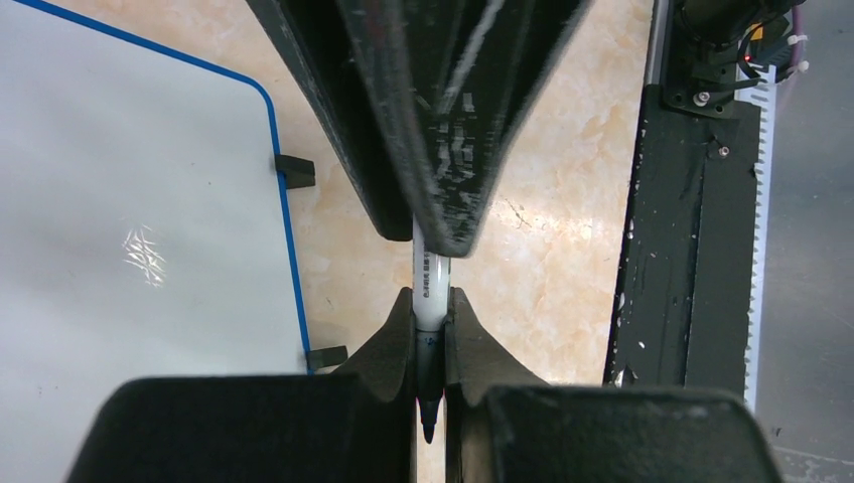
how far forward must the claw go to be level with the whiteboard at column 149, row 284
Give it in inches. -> 2.0 in.
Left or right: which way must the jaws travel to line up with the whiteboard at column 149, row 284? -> Left.
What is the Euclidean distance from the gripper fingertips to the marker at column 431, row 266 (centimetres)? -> 4.3 cm.
